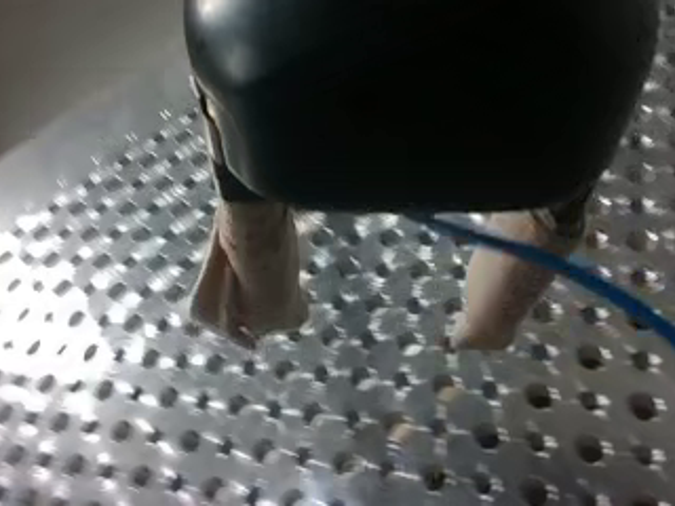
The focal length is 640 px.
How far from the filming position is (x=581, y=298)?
202 millimetres

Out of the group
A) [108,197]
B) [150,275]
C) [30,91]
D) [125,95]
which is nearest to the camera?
[150,275]

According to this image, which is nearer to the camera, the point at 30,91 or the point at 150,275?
the point at 150,275

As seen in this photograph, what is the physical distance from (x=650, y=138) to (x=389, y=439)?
0.141 m

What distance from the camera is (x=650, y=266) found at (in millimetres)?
201

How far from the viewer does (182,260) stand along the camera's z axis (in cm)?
26.6

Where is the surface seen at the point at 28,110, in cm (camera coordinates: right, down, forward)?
(-77.3, -35.6, 163.7)

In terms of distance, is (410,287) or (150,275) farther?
(150,275)

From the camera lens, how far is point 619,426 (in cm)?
17.8

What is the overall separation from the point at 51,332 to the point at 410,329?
0.496ft

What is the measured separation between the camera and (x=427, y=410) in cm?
19.8

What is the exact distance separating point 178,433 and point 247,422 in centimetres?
2.6

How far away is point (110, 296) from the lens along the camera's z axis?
26.7cm

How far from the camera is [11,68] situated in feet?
5.853

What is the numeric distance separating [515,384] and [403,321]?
0.043m

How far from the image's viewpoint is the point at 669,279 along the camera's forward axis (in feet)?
0.646

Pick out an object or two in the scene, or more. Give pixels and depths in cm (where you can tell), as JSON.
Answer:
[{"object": "blue cable", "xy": [633, 310]}, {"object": "perforated tabletop", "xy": [106, 420], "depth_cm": 23.3}]

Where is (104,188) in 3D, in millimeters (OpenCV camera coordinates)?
(-110, -30, 306)
